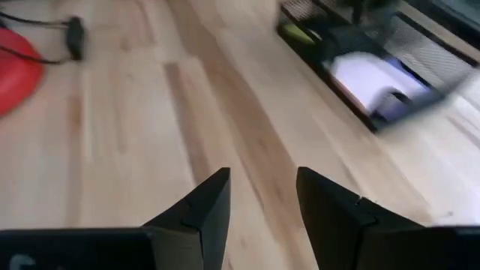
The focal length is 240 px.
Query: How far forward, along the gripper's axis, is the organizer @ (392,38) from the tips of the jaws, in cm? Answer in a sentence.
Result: The approach-axis offset between the TCP and the organizer @ (392,38) is 22.6 cm.
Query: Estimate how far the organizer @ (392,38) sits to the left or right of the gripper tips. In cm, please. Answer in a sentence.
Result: Seen from the wrist camera, the organizer @ (392,38) is offset from the fingertips by 17.0 cm to the right.
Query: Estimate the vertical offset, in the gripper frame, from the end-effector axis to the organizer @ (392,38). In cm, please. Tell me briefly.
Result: It's 6.3 cm up.
